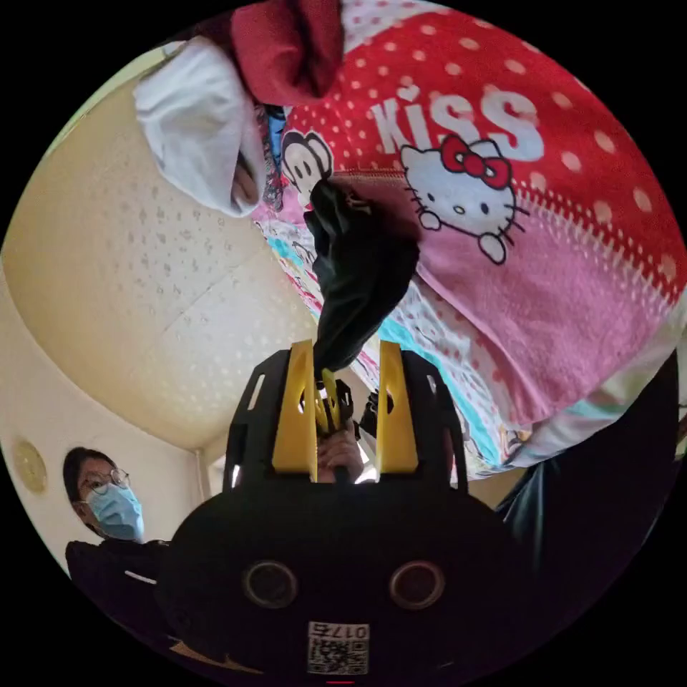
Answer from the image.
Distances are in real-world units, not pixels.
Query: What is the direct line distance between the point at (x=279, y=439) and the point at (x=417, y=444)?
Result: Approximately 5.1 centimetres
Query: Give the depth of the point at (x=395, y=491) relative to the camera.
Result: Approximately 4.7 centimetres
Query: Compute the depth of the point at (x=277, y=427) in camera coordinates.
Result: Approximately 7.2 centimetres
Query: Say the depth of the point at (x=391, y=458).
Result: Approximately 6.2 centimetres
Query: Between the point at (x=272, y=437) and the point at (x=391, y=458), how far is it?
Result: Approximately 4.4 centimetres
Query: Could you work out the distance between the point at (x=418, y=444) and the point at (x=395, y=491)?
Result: Approximately 2.4 centimetres
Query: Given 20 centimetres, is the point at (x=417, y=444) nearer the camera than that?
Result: Yes
